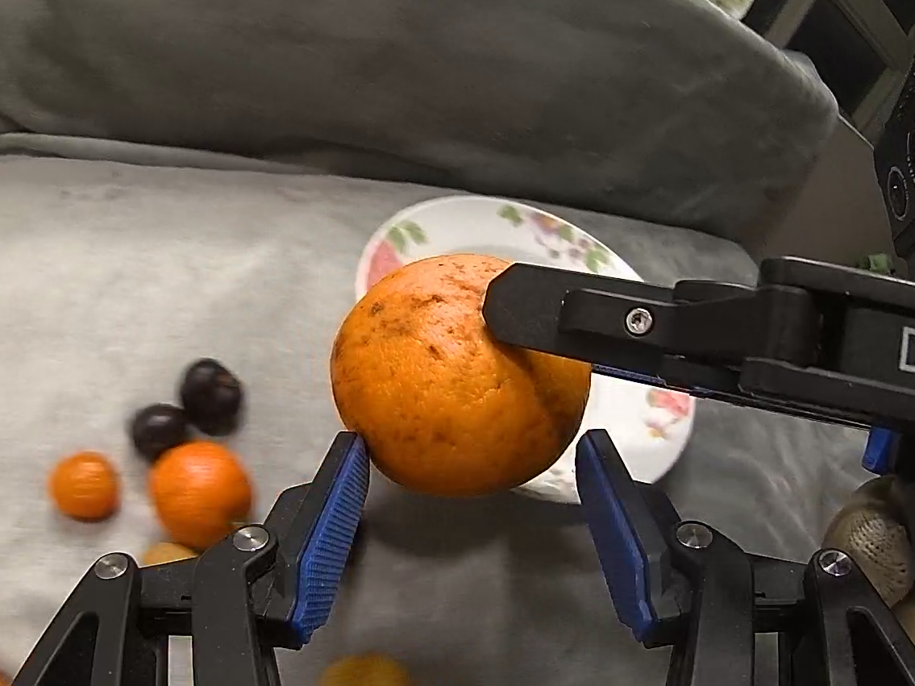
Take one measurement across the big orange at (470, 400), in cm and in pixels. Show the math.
Physical span ≈ 6.0 cm
Edges: (378, 281), (530, 478)
Span in pixels = √((530 - 378)² + (478 - 281)²) = 249 px
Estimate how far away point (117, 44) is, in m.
0.19
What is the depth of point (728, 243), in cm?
45.7
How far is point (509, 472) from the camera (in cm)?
10.9
